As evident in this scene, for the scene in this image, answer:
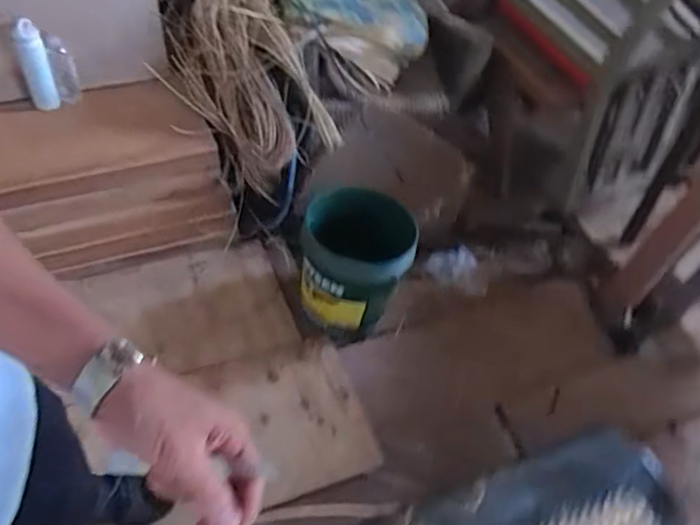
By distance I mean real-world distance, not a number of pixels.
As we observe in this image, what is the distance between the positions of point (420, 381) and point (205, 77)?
38.93 inches

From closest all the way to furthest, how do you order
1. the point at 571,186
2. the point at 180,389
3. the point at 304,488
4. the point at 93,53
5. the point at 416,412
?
1. the point at 180,389
2. the point at 304,488
3. the point at 416,412
4. the point at 93,53
5. the point at 571,186

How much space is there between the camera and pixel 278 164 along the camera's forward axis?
1.662 metres

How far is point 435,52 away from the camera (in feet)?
6.380

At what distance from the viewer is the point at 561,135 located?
6.800 ft

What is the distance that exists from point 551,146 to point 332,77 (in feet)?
2.917

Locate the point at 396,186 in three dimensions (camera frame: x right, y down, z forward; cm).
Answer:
(13.2, -21.8, 174.8)

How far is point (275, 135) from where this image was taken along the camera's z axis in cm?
161.7

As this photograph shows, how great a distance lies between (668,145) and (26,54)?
6.178ft

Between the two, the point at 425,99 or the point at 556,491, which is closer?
the point at 556,491

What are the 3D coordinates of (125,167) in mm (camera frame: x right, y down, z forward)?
(-567, -240, 1545)

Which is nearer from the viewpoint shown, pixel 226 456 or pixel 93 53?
pixel 226 456

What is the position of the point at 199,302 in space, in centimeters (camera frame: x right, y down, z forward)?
(-41.3, 11.2, 168.2)

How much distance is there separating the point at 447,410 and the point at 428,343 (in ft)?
0.636

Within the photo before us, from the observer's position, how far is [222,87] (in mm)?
1646

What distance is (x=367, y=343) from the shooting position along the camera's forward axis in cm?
166.9

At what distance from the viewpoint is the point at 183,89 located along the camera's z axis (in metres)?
1.693

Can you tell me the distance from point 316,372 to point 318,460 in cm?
22.5

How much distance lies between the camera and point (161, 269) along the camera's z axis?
1.708 metres

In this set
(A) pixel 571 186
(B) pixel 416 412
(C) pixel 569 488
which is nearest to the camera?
(C) pixel 569 488

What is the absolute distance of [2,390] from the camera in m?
0.596

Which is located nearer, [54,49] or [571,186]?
[54,49]

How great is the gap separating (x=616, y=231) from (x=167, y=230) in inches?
56.38
